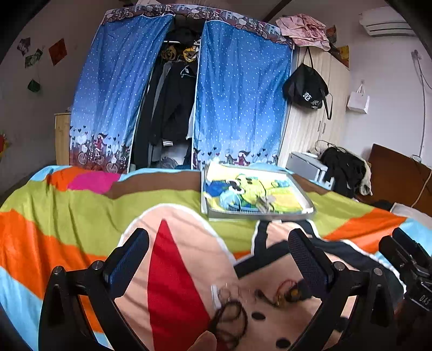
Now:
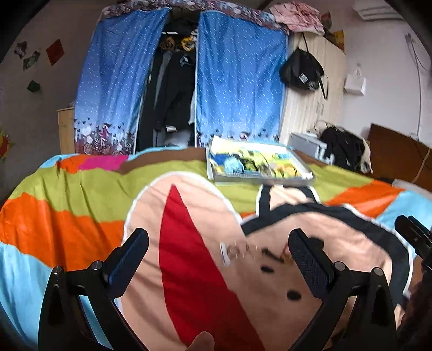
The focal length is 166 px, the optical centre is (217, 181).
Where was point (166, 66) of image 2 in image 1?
[166, 77]
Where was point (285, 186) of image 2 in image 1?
[283, 221]
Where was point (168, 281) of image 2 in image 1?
[156, 326]
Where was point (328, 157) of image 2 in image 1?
[328, 181]
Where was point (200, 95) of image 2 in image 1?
[199, 110]
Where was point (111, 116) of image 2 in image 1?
[107, 127]
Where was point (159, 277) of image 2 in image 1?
[147, 319]
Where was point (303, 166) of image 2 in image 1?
[304, 197]
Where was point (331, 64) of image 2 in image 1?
[335, 80]
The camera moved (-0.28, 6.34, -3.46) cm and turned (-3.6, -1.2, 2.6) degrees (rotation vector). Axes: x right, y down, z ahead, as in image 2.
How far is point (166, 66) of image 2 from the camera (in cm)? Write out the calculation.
Match in image 1: (166, 77)
Lens distortion: too large to triangulate
Depth by eye ≈ 89.2 cm
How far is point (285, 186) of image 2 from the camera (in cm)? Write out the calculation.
Match in image 1: (283, 221)
Lens distortion: too large to triangulate
Depth by eye ≈ 49.2 cm
